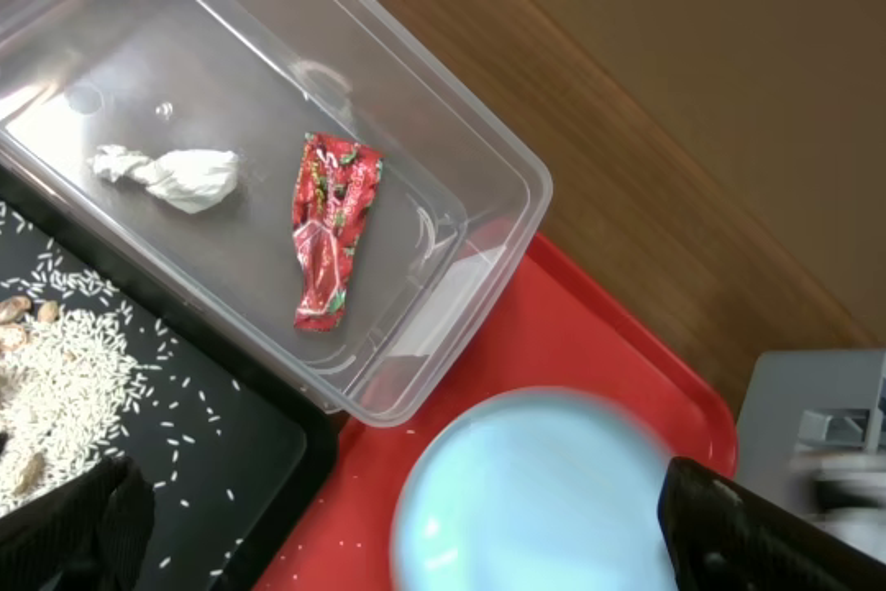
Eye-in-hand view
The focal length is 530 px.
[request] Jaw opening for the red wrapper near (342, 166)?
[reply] 0.042 m
